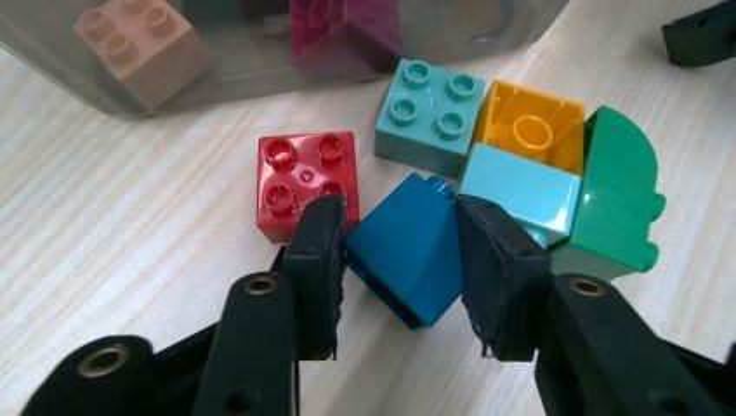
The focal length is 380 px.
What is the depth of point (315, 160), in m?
0.123
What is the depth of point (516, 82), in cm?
15.7
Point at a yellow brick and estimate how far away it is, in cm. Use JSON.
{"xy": [528, 125], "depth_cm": 12.7}
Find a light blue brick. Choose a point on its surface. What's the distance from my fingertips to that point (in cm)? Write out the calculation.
Where the fingertips would meet: at (399, 233), depth ≈ 11.4 cm
Light blue brick: at (519, 189), depth ≈ 10.6 cm
Forward = object depth - fingertip depth = 10.6 - 11.4 = -0.8 cm
Right of the fingertips ≈ 3.3 cm
Down from the fingertips ≈ -1.3 cm
Straight-line distance = √(forward² + right² + down²) = √((-0.8)² + 3.3² + (-1.3)²) = 3.6 cm
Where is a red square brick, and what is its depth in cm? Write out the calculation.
Location: (299, 177)
Opposite edges: (257, 191), (355, 184)
Size in pixels = √((355 - 257)² + (191 - 184)²) = 98 px
Real size ≈ 3.1 cm
Distance from the camera = focal length × real size / size in pixels = 380 × 3.1 / 98 = 12.0 cm
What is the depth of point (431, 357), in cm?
11.9
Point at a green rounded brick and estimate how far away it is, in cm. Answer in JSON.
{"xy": [622, 203], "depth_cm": 10.4}
